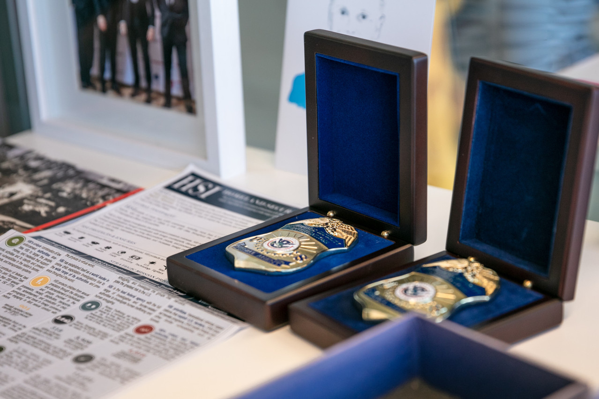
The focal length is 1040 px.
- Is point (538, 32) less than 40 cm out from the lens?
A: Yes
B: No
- B: No
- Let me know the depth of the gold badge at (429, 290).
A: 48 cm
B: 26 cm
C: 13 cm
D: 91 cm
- A: 48 cm
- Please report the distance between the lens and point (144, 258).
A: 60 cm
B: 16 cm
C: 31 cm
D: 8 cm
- A: 60 cm
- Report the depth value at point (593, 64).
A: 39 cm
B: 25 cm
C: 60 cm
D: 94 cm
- C: 60 cm
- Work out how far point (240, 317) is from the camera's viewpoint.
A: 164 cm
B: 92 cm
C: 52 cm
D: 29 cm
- C: 52 cm
